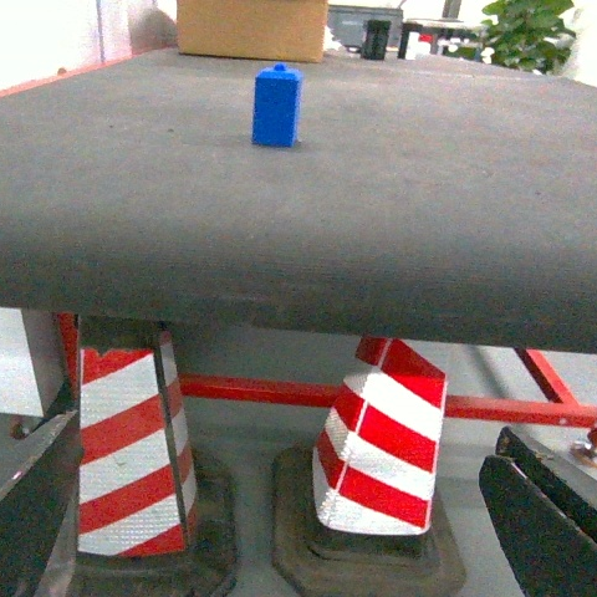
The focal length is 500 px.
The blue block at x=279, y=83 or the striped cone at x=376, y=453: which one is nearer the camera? blue block
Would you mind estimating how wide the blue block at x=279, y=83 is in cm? 4.8
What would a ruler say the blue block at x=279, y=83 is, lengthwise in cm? 8.3
